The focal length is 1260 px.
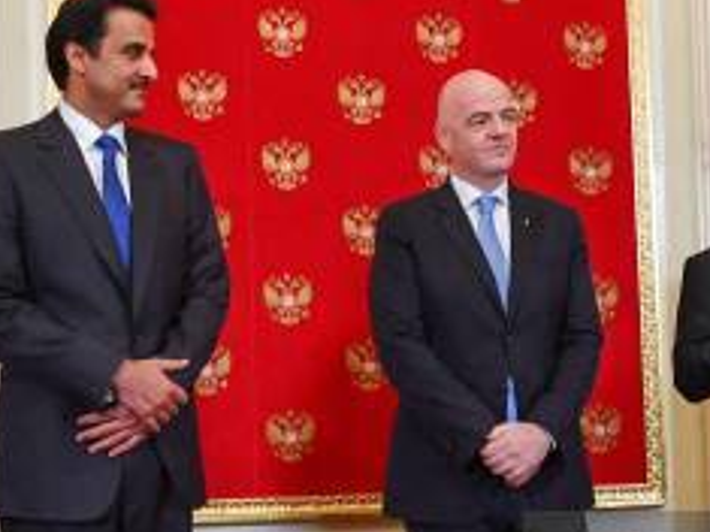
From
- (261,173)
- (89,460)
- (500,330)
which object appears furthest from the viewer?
(261,173)

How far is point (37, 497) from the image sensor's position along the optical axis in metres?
2.10

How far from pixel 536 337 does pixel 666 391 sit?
4.95 ft

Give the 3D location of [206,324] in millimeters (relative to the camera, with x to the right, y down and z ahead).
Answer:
(-271, 109, 2312)

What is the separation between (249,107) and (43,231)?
5.29 feet

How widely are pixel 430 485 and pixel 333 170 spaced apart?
1518 millimetres

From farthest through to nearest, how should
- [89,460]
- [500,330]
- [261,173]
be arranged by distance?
[261,173]
[500,330]
[89,460]

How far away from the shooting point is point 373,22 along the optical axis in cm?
389

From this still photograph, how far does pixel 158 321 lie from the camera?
2277mm

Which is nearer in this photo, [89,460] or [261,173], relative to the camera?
[89,460]

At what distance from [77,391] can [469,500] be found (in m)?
0.80

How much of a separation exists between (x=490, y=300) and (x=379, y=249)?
10.2 inches

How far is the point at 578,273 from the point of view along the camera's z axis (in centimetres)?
263

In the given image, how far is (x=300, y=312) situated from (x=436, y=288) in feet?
3.88

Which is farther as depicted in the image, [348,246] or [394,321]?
[348,246]

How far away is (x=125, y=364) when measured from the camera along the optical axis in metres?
2.11

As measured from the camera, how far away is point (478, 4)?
13.1 ft

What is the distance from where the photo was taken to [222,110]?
375 cm

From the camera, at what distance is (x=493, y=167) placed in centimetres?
258

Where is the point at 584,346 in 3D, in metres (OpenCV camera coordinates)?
(0.47, 0.16, 2.58)

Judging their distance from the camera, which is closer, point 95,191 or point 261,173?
point 95,191

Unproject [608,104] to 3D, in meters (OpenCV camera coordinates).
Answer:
(0.80, -0.50, 4.04)

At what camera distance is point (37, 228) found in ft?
7.29
